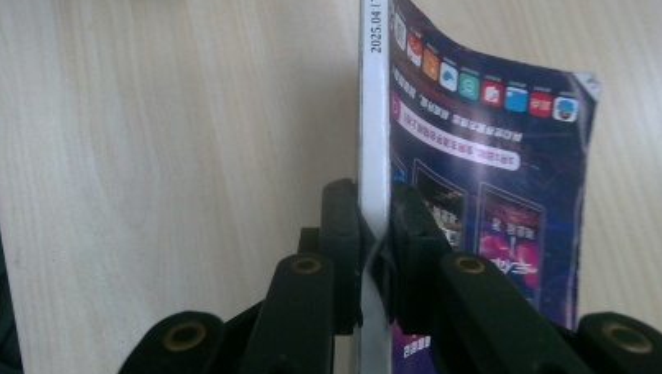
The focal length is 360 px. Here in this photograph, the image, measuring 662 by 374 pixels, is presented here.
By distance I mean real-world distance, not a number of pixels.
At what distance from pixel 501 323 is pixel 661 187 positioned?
0.233 metres

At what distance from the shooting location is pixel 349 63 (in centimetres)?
19.9

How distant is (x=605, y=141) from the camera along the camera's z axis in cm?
21.1

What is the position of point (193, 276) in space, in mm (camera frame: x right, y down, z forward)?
(-70, 45, 181)

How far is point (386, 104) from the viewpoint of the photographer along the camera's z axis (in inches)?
3.86

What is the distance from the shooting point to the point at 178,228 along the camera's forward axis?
18.3 cm

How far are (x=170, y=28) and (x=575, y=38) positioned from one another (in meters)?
0.239

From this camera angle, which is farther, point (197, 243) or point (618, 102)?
point (618, 102)

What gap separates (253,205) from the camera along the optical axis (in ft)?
0.617

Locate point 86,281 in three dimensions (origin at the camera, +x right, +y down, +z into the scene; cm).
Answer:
(-12.1, 4.7, 17.7)

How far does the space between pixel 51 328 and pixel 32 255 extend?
37 mm

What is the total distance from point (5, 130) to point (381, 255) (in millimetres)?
203

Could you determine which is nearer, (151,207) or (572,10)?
(151,207)

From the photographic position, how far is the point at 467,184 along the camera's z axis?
191 mm

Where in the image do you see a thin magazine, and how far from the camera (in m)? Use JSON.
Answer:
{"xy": [480, 176], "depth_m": 0.192}

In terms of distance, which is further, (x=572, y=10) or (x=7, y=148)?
(x=572, y=10)

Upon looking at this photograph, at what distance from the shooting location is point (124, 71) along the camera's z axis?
18.8 centimetres

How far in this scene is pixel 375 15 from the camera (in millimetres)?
102
